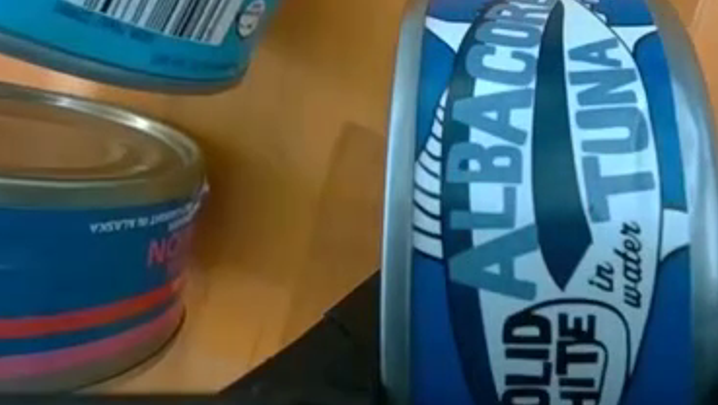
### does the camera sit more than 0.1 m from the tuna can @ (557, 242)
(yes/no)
No

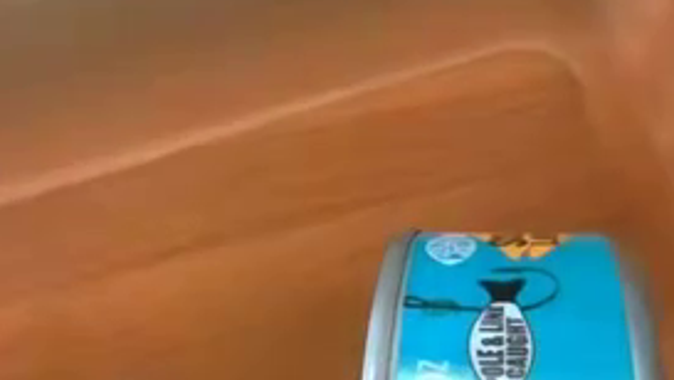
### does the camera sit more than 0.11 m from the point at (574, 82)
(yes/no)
Yes

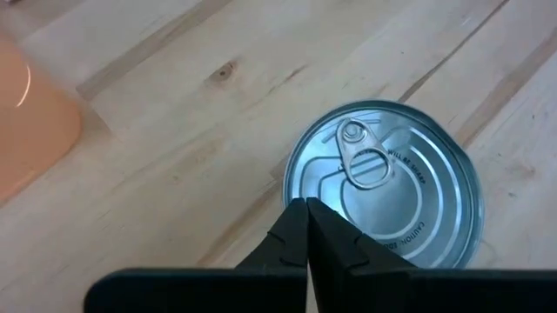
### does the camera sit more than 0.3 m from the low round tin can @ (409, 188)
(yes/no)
No

